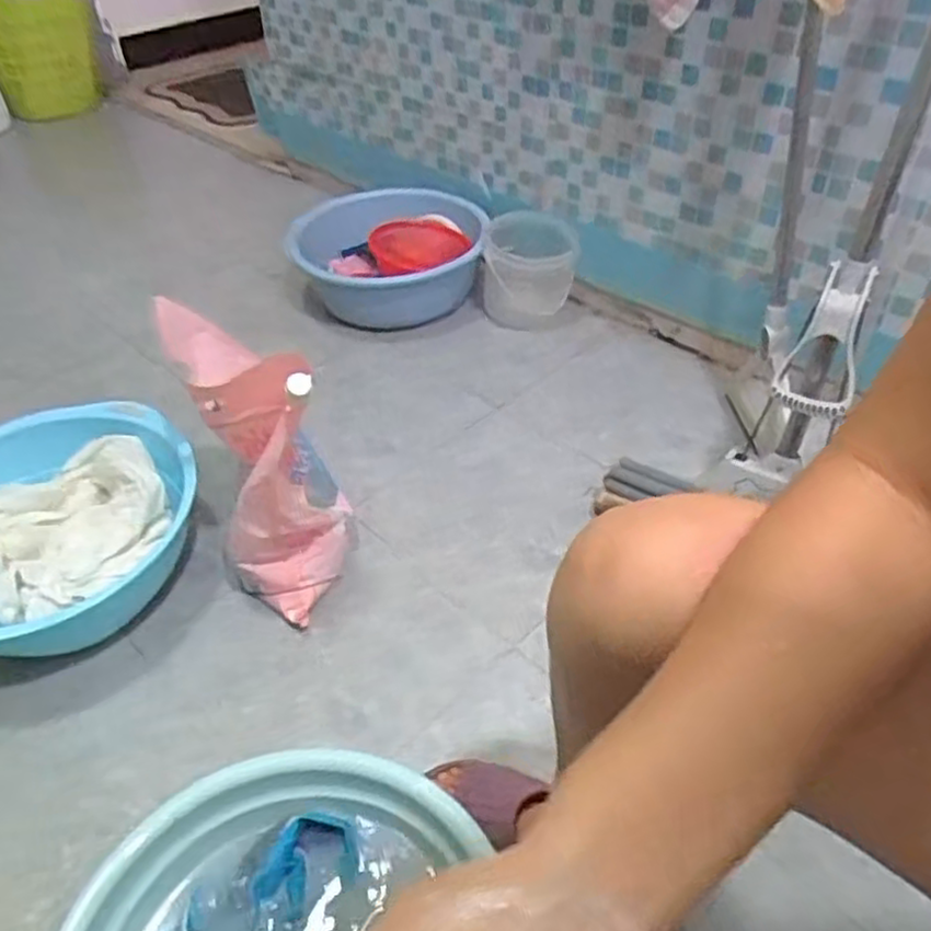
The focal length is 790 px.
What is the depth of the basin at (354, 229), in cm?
142.5
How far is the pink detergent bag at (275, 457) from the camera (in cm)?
89.1
